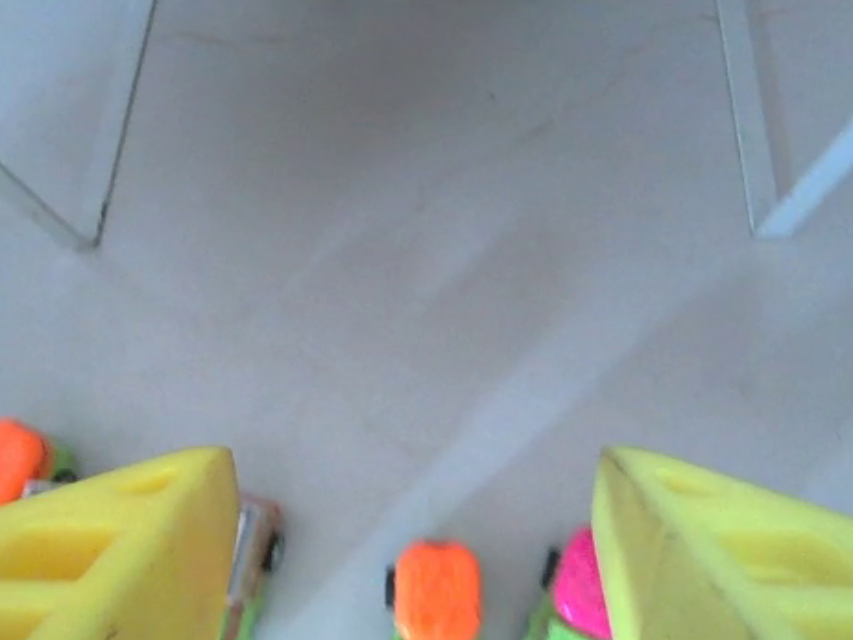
In which lateral direction, left or right, does the pink-topped truck located at <573, 604> sit relative to the gripper? Right.
I need to know whether the orange-topped truck located at <434, 596> is less than 10 centimeters from the hand's fingertips. Nope.
Forward gap along the approach axis between gripper tips and the pink-topped truck located at <573, 604>, in cm? Roughly 6.9 centimeters.
Q: Based on the wrist camera image, which vertical direction must the end effector shift to point directly at the pink-topped truck located at <573, 604>? Down.
